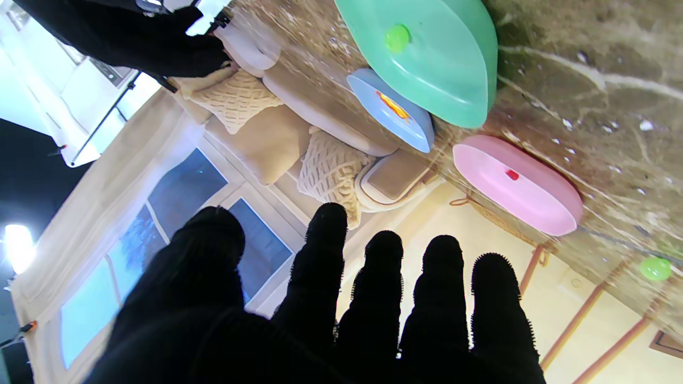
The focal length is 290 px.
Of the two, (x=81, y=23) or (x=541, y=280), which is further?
(x=541, y=280)

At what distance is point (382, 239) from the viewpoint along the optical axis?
128 millimetres

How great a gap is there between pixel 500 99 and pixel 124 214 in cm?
97.7

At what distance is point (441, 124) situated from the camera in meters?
0.343

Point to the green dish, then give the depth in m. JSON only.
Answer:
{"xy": [427, 58], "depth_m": 0.231}

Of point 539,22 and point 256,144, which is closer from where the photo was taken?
point 539,22

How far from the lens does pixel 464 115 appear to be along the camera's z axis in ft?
0.761

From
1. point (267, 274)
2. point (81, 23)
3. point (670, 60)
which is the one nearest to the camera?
point (670, 60)

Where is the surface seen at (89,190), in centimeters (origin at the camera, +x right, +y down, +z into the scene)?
(-80.4, -1.8, 90.6)

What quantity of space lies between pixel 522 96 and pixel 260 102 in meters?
0.784

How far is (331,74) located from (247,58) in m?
0.479

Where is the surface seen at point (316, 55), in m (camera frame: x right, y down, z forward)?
(-0.046, -0.221, 0.454)

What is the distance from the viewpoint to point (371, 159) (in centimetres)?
67.7

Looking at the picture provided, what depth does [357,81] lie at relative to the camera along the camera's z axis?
355 mm

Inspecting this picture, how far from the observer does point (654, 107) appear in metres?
0.130

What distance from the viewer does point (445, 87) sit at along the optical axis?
23.7 centimetres

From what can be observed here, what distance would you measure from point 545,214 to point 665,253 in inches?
3.52

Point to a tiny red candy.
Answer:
(512, 175)

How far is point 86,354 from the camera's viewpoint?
705 millimetres
